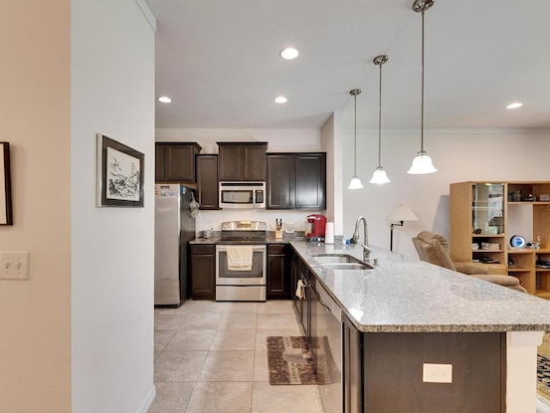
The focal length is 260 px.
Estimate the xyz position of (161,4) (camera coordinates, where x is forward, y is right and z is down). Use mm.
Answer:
(1716, -753, -1335)

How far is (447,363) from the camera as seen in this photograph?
1149 millimetres

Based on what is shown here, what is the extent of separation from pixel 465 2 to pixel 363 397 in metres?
2.43

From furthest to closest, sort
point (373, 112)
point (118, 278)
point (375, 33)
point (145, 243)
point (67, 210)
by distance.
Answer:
point (373, 112) > point (375, 33) > point (145, 243) > point (118, 278) > point (67, 210)

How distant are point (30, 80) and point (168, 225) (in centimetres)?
272

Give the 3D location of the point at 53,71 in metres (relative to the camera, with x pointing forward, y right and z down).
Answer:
(1.06, -0.92, -0.56)

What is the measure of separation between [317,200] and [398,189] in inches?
60.4

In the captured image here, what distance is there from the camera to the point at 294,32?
2.04 metres

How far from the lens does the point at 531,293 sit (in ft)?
14.3

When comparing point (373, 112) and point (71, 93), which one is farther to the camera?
point (373, 112)

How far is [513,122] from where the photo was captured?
449cm

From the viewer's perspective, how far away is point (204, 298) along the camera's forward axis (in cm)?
397

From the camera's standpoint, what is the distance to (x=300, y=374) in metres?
2.23

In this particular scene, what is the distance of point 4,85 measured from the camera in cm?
106

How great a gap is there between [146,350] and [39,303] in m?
0.92

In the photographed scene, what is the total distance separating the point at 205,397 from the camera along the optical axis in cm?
193

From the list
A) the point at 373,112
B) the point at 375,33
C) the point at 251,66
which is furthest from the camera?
the point at 373,112

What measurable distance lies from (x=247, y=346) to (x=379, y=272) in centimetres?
155

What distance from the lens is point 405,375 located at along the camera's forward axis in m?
1.15

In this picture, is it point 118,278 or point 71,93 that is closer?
point 71,93

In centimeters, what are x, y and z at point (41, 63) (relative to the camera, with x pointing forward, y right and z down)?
(106, -98, -60)

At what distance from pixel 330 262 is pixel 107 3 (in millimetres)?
2611

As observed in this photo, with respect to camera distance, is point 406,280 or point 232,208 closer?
point 406,280
